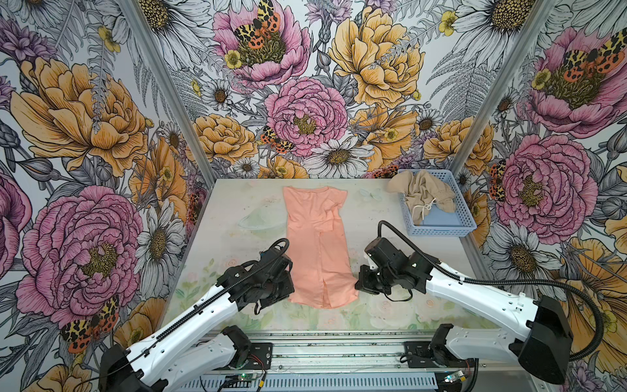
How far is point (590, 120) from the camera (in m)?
0.62
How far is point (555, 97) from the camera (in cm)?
71.1
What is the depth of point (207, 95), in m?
0.94
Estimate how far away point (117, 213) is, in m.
0.69
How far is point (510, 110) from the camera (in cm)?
87.7
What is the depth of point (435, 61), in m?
0.86
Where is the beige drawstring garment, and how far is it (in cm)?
(420, 190), 108.8 cm
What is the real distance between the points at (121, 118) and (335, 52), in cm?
68.6
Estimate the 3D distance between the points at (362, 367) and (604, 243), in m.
0.70
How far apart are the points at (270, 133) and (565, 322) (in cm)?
104.1
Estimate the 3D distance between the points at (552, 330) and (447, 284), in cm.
16.2
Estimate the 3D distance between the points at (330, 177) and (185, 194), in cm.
66.6
